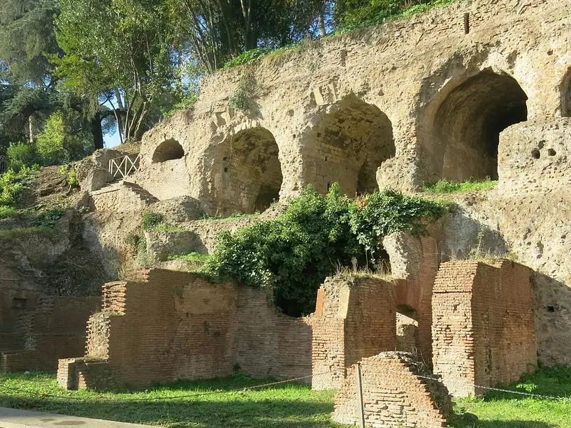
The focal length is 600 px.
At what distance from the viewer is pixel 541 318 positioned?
37.5 feet

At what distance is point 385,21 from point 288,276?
28.7 feet

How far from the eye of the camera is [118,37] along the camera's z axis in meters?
26.8

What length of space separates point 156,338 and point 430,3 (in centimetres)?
1264

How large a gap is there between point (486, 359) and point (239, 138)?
13.6 m

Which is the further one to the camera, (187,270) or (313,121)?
(313,121)

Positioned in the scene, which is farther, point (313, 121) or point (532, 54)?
point (313, 121)

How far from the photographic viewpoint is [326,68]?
720 inches

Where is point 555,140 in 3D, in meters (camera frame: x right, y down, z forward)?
(5.61, -1.52, 12.52)

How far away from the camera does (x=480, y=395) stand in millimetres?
8779

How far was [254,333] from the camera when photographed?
12422mm

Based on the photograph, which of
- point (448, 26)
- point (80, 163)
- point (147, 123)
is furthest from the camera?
point (147, 123)

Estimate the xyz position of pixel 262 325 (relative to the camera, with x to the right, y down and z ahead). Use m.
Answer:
(-0.48, 2.29, 12.37)

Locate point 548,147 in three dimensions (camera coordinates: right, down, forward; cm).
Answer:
(549, -138, 1258)

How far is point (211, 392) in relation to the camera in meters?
10.2

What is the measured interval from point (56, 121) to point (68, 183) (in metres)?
7.57

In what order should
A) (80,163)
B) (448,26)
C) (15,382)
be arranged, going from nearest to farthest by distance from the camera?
(15,382) → (448,26) → (80,163)

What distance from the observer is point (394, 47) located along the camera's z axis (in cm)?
1710

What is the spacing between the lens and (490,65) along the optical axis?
15059 millimetres

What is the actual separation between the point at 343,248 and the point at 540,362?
15.0 ft

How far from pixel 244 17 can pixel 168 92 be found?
469cm

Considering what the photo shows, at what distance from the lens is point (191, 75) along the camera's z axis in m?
27.1

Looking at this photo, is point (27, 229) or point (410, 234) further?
point (27, 229)
